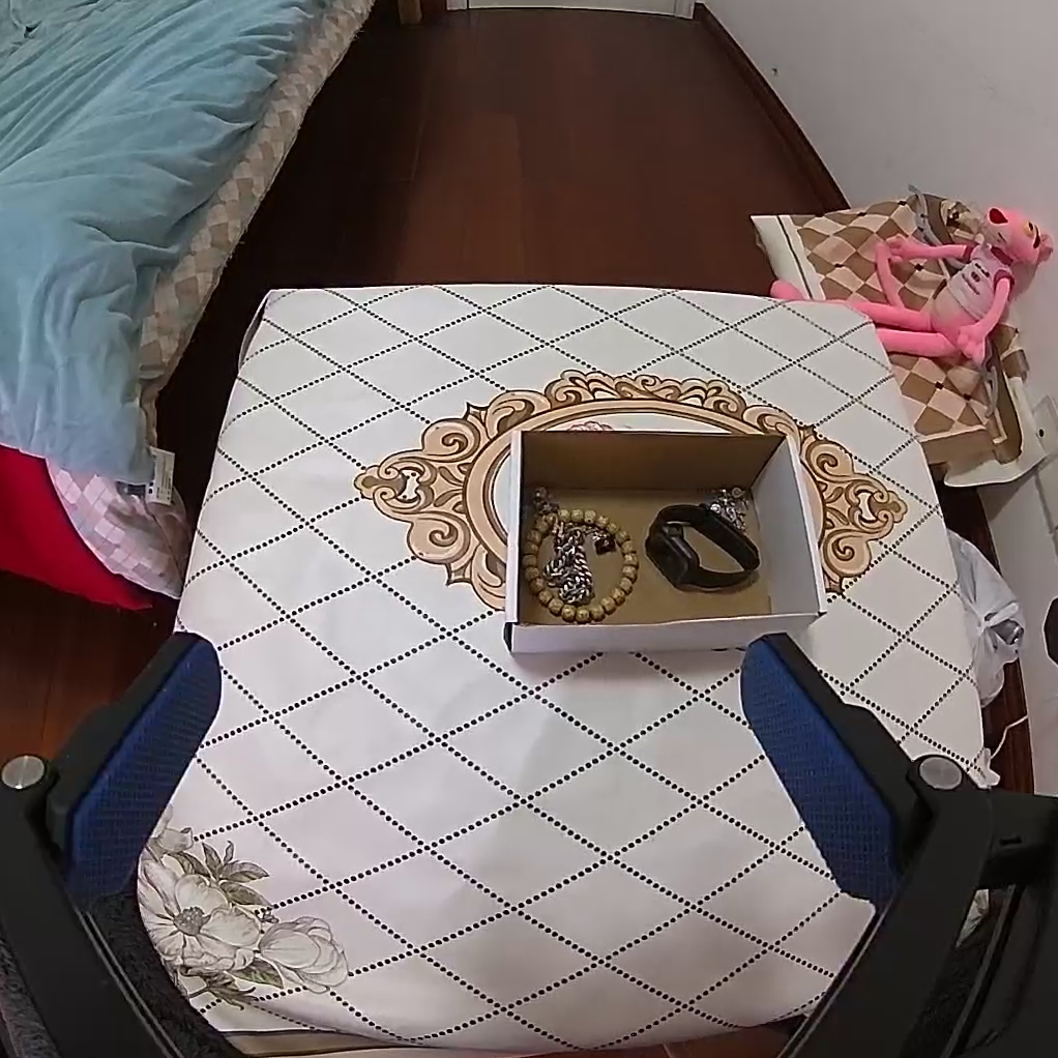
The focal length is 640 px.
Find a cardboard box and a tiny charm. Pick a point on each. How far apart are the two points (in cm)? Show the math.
Cardboard box: pixel (624, 474), depth: about 41.1 cm
Tiny charm: pixel (561, 578), depth: about 39.5 cm
Offset across the image: about 7.8 cm
Depth offset = 41.1 - 39.5 = 1.6 cm
Total distance = sqrt(offset across the image^2 + depth offset^2) = sqrt(7.8^2 + 1.6^2) = 8.0 cm
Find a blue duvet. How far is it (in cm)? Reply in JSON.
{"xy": [89, 87], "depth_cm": 61.1}
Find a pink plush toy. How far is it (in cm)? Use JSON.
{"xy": [958, 325], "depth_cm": 69.7}
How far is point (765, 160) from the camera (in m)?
1.407
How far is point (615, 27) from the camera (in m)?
1.876
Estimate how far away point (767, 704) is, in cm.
9.8
